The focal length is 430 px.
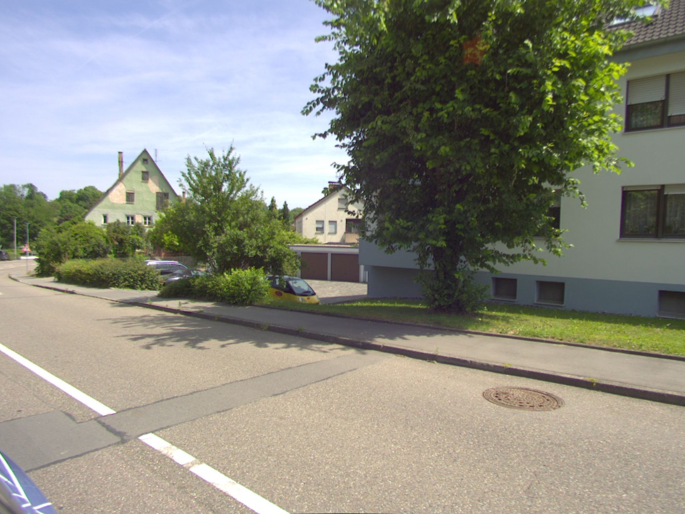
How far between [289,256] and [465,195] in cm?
703

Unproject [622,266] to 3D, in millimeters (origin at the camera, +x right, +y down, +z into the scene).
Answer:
(7185, 227, 10901)

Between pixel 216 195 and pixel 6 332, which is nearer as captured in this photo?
pixel 6 332

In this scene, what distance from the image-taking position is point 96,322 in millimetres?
8618

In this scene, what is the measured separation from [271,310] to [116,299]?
6.98 meters

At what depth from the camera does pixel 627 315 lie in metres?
9.05

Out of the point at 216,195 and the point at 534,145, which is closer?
the point at 534,145

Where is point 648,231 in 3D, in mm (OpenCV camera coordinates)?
(7546, -605, 10462)

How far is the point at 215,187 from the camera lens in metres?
14.0

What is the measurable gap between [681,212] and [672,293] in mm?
1955

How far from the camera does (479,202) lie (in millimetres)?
7962

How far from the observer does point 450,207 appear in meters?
8.26

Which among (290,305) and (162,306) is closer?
(290,305)

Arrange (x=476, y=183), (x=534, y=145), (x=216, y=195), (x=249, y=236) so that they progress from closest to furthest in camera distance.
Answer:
(x=534, y=145), (x=476, y=183), (x=249, y=236), (x=216, y=195)

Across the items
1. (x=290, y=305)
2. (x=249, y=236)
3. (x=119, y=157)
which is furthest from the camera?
(x=119, y=157)

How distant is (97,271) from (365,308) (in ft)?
56.4

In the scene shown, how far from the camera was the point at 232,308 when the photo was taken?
9.99 metres

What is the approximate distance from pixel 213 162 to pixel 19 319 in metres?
6.56

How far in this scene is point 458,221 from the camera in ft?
27.8

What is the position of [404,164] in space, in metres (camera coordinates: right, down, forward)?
(1.54, -2.21, 10.50)

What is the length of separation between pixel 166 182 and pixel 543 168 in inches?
1765

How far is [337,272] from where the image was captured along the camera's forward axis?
31.8m

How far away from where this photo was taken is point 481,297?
30.8 feet
